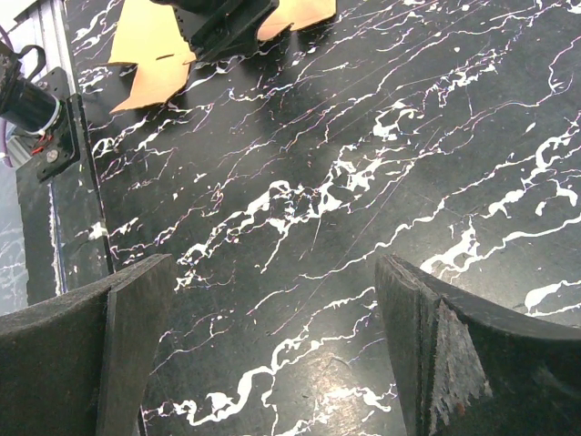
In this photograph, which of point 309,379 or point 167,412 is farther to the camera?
point 167,412

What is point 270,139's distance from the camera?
14.61 inches

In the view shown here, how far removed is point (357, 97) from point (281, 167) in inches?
3.96

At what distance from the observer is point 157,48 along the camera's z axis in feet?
1.596

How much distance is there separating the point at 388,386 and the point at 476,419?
202 millimetres

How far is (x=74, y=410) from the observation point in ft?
0.293

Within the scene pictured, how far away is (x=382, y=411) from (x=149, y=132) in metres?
0.390

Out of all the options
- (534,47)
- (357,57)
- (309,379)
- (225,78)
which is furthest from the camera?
(225,78)

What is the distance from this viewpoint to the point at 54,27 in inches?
24.37

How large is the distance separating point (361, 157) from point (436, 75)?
103mm

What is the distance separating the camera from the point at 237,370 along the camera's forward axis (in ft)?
0.998

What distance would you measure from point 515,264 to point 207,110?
1.131 ft

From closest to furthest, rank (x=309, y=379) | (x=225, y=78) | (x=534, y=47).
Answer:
(x=309, y=379) → (x=534, y=47) → (x=225, y=78)

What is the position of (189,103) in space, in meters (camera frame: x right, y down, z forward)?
(-0.121, -0.138, 0.432)

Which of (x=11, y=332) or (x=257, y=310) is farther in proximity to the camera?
(x=257, y=310)

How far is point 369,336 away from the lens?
276 mm

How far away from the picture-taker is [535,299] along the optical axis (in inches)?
9.66

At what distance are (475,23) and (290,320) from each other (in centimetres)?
32.1

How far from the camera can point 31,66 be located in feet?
1.897

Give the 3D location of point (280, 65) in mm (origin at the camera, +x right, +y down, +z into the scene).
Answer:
(-12, -171, 401)

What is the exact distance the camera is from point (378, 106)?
13.36 inches

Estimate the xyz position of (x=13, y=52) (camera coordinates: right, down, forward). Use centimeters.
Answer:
(-34.1, -20.4, 44.0)

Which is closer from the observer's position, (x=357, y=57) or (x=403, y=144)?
(x=403, y=144)
